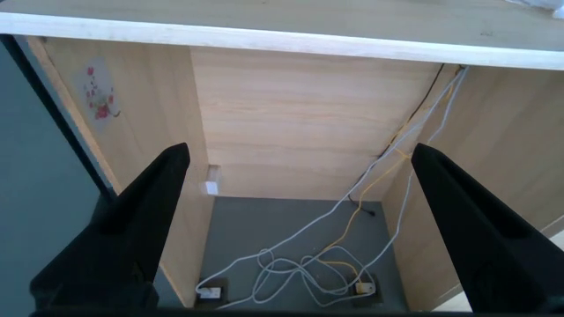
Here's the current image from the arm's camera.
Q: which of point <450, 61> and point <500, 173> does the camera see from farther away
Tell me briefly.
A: The farther one is point <500, 173>.
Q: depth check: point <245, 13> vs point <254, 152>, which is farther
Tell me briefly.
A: I'd go with point <254, 152>.
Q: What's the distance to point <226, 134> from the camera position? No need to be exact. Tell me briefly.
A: Close to 100 cm.
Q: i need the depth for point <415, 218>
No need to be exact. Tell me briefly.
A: Estimated at 103 cm.
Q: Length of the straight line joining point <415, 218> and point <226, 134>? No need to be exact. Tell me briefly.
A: Estimated: 71 cm.
